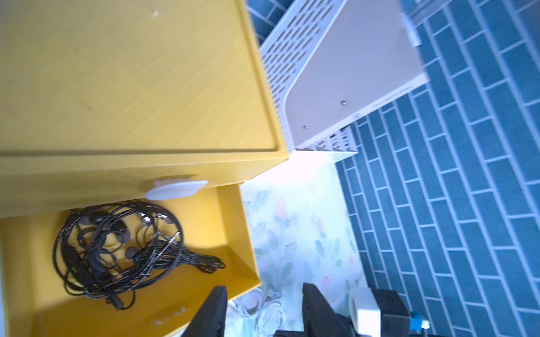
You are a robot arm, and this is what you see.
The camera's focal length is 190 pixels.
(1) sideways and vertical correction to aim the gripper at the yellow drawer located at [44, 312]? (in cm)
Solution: About 18.4 cm to the left and 7.5 cm down.
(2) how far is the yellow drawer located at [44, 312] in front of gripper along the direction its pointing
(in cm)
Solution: 3.1 cm along the approach axis.
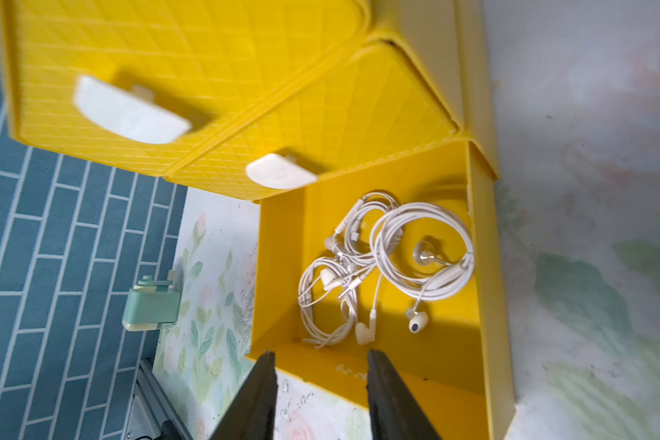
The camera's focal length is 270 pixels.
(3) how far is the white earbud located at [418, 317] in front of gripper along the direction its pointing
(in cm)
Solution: 7.7 cm along the approach axis.
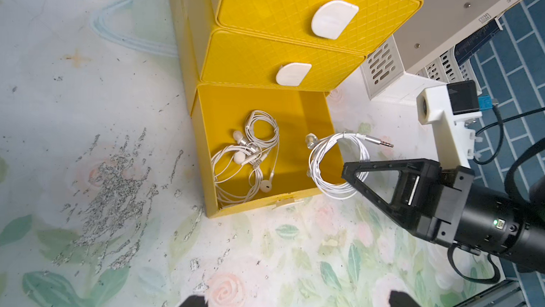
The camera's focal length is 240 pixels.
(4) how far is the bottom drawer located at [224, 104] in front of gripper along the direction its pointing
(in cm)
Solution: 27.3 cm along the approach axis.
